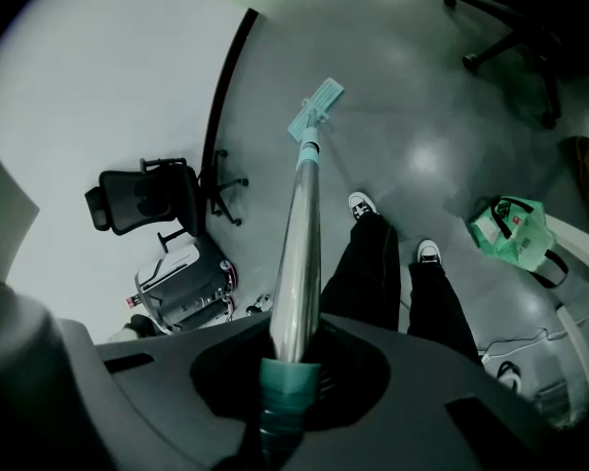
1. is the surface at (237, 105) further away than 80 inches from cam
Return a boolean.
False
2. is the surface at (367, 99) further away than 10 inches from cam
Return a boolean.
True
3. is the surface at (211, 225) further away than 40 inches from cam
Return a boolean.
True
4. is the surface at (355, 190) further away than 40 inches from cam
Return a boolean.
False
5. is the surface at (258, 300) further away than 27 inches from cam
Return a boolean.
True
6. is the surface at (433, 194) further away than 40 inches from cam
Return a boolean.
False
